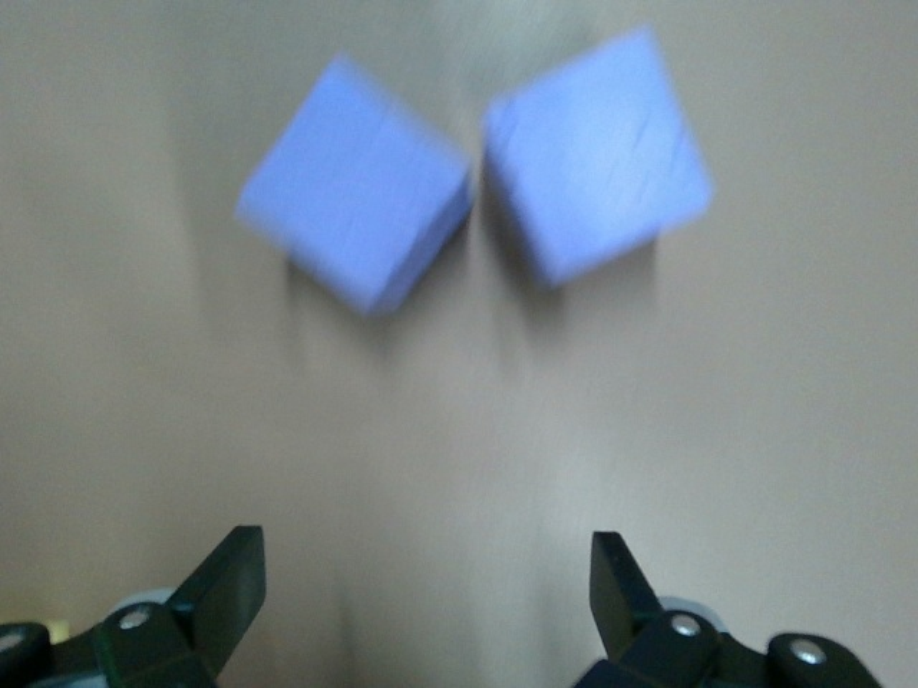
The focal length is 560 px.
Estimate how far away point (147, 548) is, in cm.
26.9
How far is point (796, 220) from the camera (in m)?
0.242
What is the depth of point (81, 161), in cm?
25.1
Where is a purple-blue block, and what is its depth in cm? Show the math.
Position in the image: (594, 161)
Endpoints: (555, 71), (637, 244)
Apparent size = √((637 − 555)² + (244 − 71)²) = 191 px
True size ≈ 6.4 cm
Depth = focal length × true size / apparent size = 560 × 6.4 / 191 = 18.8 cm
